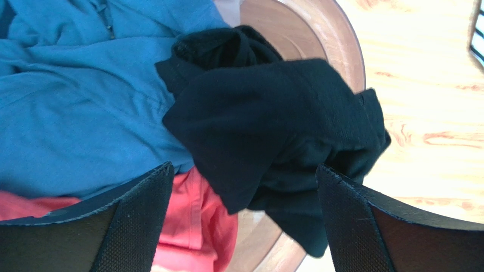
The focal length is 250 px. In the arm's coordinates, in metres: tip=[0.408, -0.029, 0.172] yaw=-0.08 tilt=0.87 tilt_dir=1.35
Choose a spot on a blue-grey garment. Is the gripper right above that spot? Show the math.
Blue-grey garment: at (86, 99)
Going straight down, the gripper lands at: (242, 168)
Error right in the image ~ -0.128 m
Error up in the image ~ 0.051 m
Image right, in the arm's axes = (cos(yaw), sin(yaw)) = (cos(-0.08), sin(-0.08)) = (0.997, -0.080)
Image up, in the arm's axes = (-sin(yaw), cos(yaw)) = (0.080, 0.997)
Move = error right * image right + error up * image up = -0.128 * (0.997, -0.080) + 0.051 * (0.080, 0.997) = (-0.124, 0.061) m
New position = tip + move = (0.408, -0.029) + (-0.124, 0.061) = (0.284, 0.032) m
Distance to move = sqrt((-0.124)**2 + 0.061**2) = 0.138 m
Lined up (within 0.02 m)? 0.138 >= 0.02, so no
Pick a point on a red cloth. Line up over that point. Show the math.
Red cloth: at (195, 248)
Going straight down, the gripper lands at: (242, 168)
Error right in the image ~ -0.031 m
Error up in the image ~ -0.075 m
Image right, in the arm's axes = (cos(yaw), sin(yaw)) = (cos(-0.08), sin(-0.08)) = (0.997, -0.080)
Image up, in the arm's axes = (-sin(yaw), cos(yaw)) = (0.080, 0.997)
Move = error right * image right + error up * image up = -0.031 * (0.997, -0.080) + (-0.075) * (0.080, 0.997) = (-0.037, -0.072) m
New position = tip + move = (0.408, -0.029) + (-0.037, -0.072) = (0.371, -0.101) m
Distance to move = sqrt((-0.037)**2 + (-0.072)**2) = 0.081 m
Lined up already (within 0.02 m)? 0.081 >= 0.02, so no
